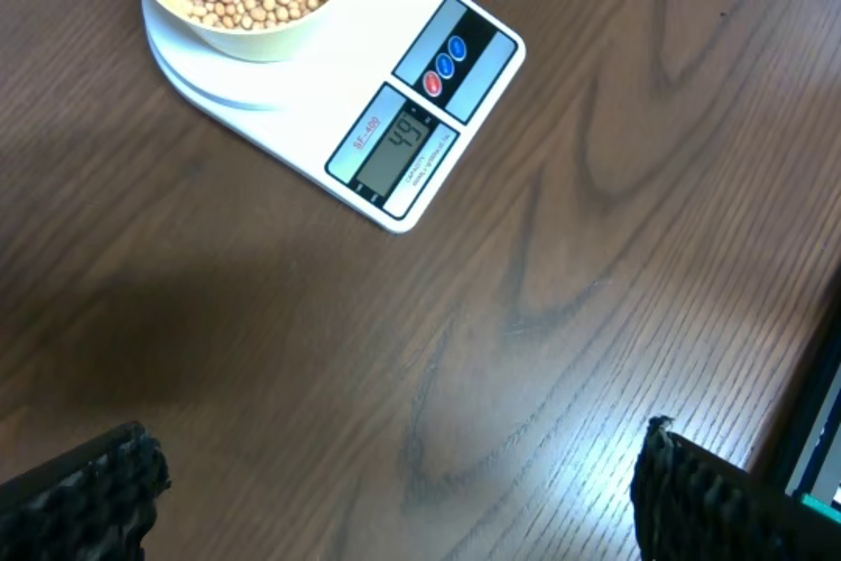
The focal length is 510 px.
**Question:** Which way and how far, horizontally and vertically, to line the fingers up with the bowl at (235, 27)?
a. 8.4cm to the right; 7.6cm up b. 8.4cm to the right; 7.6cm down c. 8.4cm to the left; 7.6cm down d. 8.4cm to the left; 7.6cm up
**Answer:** d

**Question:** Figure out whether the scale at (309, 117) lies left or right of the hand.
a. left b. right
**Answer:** a

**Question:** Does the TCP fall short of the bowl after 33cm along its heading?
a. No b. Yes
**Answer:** a

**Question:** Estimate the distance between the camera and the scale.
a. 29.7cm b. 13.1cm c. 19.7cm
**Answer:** a

